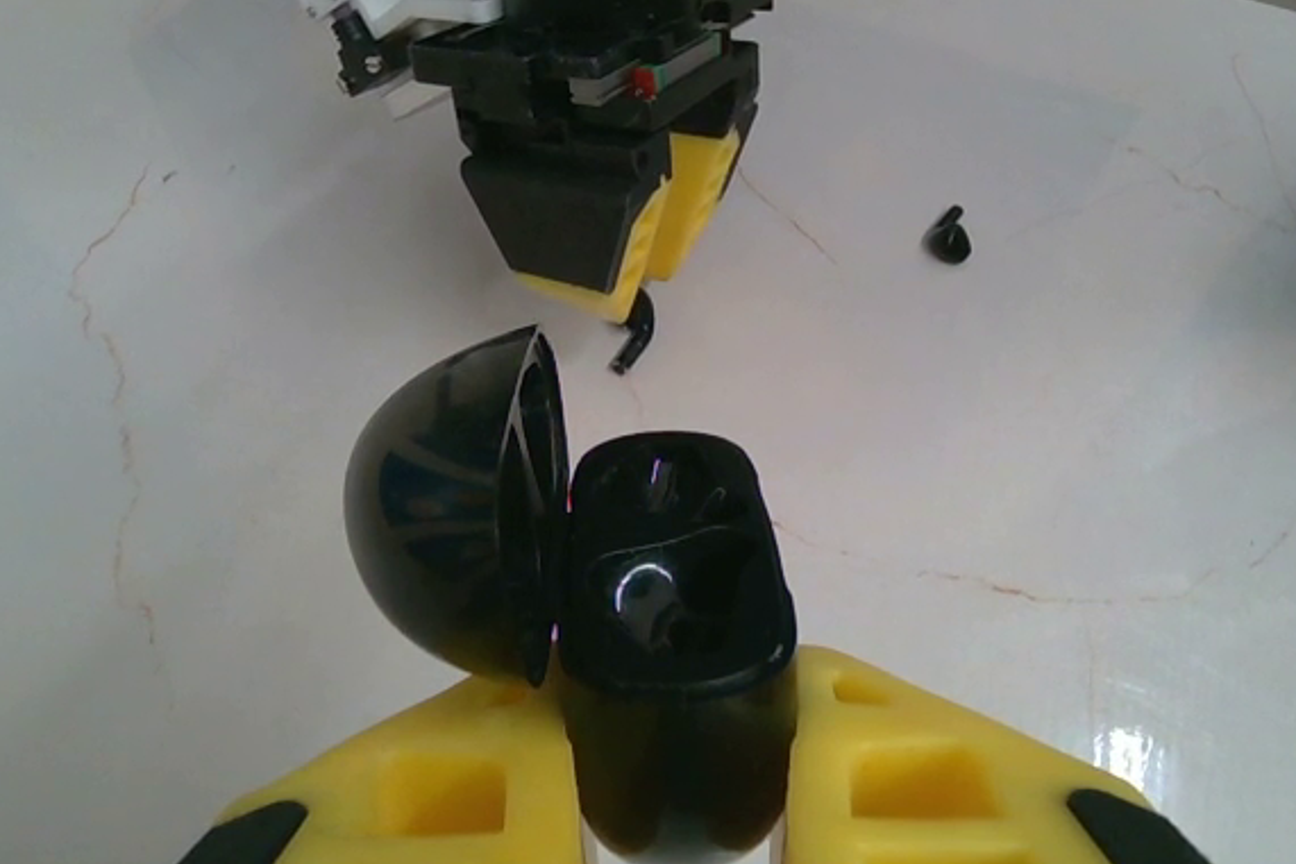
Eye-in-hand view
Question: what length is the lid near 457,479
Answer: around 1.2 in

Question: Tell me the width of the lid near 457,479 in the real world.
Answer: around 0.8 in

